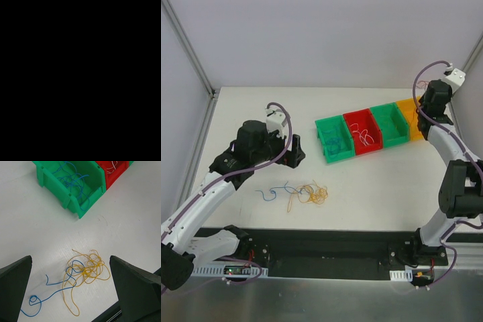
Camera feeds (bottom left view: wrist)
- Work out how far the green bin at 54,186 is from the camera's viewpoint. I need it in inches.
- Somewhere near 13.1 inches.
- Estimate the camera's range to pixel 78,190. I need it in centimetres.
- Around 39.8 centimetres.
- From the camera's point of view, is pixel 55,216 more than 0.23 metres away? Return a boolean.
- True
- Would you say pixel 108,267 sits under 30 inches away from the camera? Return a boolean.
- True
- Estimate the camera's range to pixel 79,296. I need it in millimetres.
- Depth: 355 millimetres.
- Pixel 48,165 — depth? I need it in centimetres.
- Looks like 37.4 centimetres.
